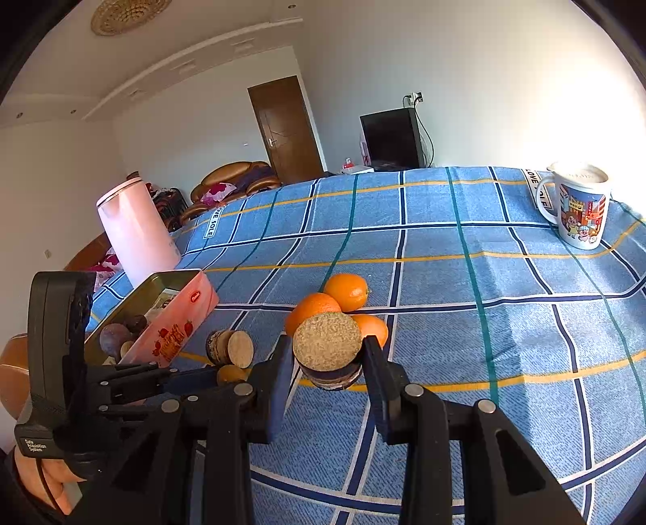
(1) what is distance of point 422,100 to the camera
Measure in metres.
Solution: 1.232 m
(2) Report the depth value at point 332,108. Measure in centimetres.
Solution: 275.9 cm
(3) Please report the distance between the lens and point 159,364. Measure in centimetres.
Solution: 20.6 cm
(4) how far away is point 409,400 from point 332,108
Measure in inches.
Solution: 139.5 in
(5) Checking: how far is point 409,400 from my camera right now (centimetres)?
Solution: 7.2 cm
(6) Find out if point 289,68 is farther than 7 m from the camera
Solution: No
